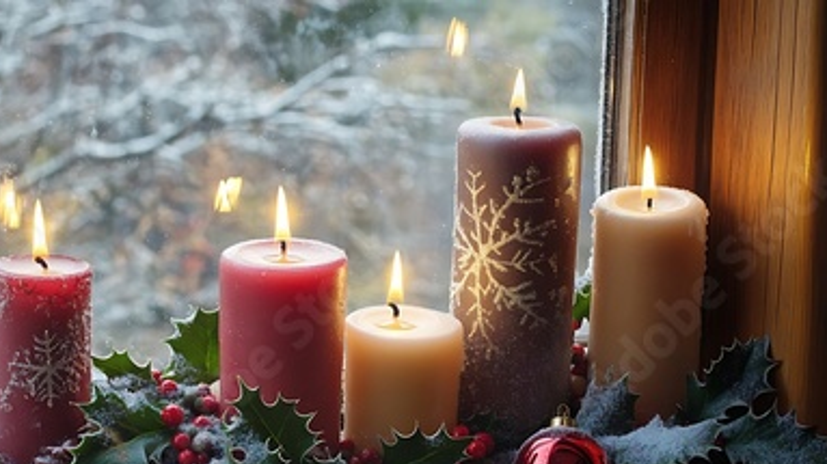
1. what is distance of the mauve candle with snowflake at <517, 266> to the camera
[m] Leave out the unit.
1.26
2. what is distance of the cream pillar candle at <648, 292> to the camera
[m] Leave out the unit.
1.28
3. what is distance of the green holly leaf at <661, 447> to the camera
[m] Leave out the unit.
1.22
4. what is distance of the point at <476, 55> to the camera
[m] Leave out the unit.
1.34
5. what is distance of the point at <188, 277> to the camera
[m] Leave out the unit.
1.32
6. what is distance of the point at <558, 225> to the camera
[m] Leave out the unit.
1.26
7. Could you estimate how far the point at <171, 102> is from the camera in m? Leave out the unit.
1.29
